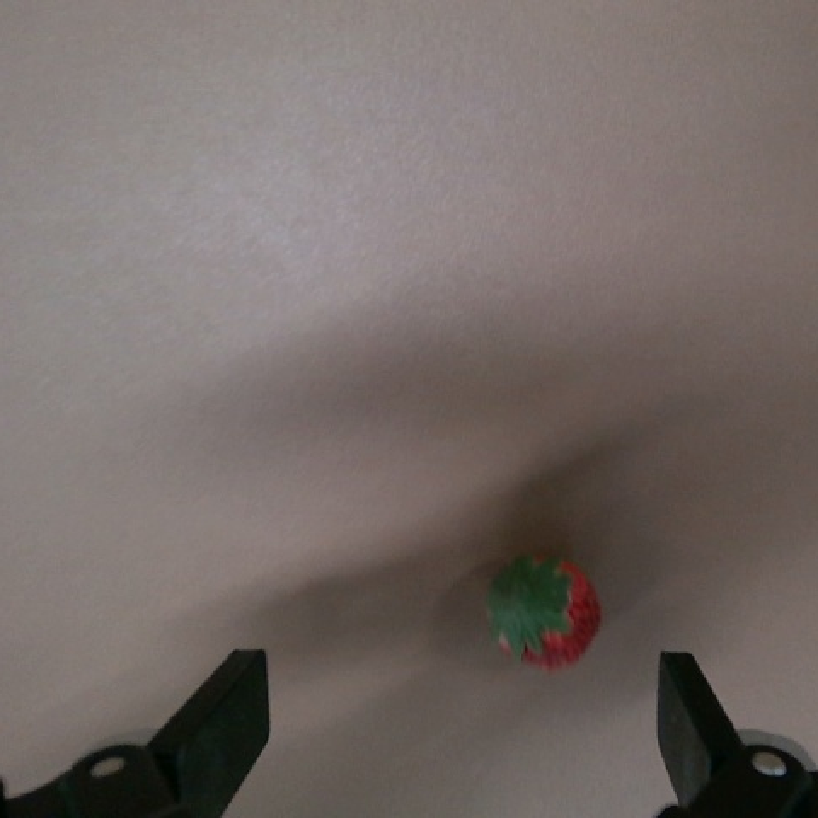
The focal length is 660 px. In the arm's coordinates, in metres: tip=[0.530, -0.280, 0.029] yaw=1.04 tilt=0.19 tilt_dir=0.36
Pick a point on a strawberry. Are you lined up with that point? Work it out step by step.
Strawberry: at (544, 605)
Going straight down, the gripper lands at: (455, 604)
Gap right in the picture ≈ 0.023 m
Gap up in the picture ≈ 0.006 m
Picture right, in the arm's axes = (cos(yaw), sin(yaw)) = (cos(1.04), sin(1.04)) = (0.506, 0.862)
Picture up, in the arm's axes = (-sin(yaw), cos(yaw)) = (-0.862, 0.506)
Move = gap right * picture right + gap up * picture up = 0.023 * (0.506, 0.862) + 0.006 * (-0.862, 0.506) = (0.006, 0.023) m
Target = tip + move = (0.530, -0.280) + (0.006, 0.023) = (0.536, -0.257) m
Distance to move = sqrt(0.006^2 + 0.023^2) = 0.024 m
Lined up (within 0.02 m)? 0.024 >= 0.02, so no
